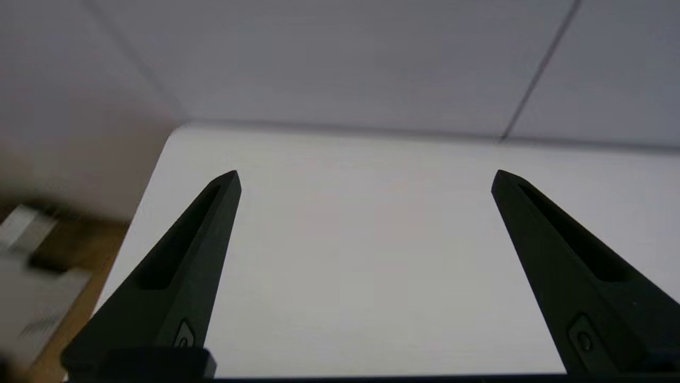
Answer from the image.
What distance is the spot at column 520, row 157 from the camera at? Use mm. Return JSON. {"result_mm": 401}
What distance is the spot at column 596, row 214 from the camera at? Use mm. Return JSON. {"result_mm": 362}
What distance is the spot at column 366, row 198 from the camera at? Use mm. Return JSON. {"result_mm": 398}
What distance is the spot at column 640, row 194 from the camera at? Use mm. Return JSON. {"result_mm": 367}
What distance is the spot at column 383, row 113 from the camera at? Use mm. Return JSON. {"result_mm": 386}
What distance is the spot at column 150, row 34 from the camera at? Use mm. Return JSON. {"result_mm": 328}
